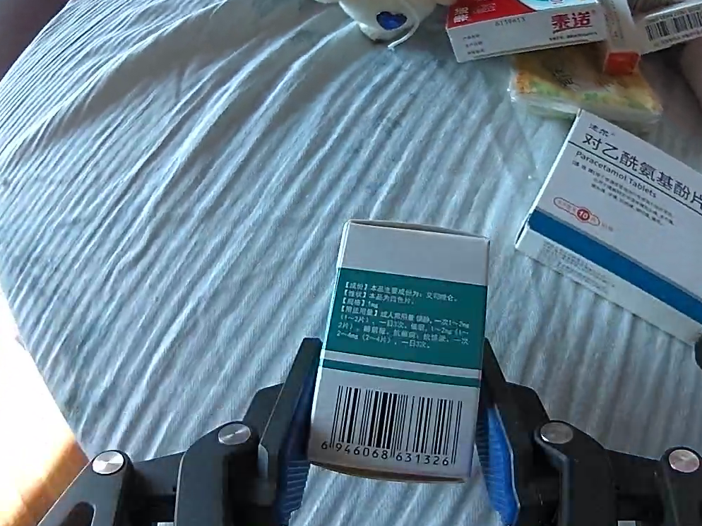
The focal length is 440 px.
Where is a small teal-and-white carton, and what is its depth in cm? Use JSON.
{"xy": [395, 406], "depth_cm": 8.5}
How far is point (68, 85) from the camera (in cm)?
22.6
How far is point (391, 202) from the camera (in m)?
0.170
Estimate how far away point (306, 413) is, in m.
0.088
